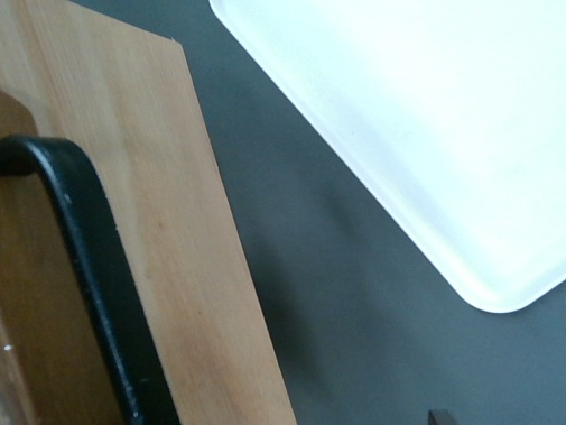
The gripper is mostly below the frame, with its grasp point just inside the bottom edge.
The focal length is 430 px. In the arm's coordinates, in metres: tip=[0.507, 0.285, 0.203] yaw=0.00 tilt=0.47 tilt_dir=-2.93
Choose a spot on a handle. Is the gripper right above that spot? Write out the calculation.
Handle: pixel (65, 168)
Where the gripper would land: (435, 278)
Gap right in the image: about -0.037 m
Gap up in the image: about 0.088 m
Image right, in the arm's axes = (cos(yaw), sin(yaw)) = (cos(0.00), sin(0.00)) = (1.000, 0.000)
Image up, in the arm's axes = (-sin(yaw), cos(yaw)) = (0.000, 1.000)
Move = gap right * image right + gap up * image up = -0.037 * (1.000, 0.000) + 0.088 * (0.000, 1.000) = (-0.037, 0.088) m
New position = tip + move = (0.507, 0.285) + (-0.037, 0.088) = (0.470, 0.373) m
Length of the move = sqrt((-0.037)^2 + 0.088^2) = 0.095 m
Lined up (within 0.02 m)? 0.095 >= 0.02, so no
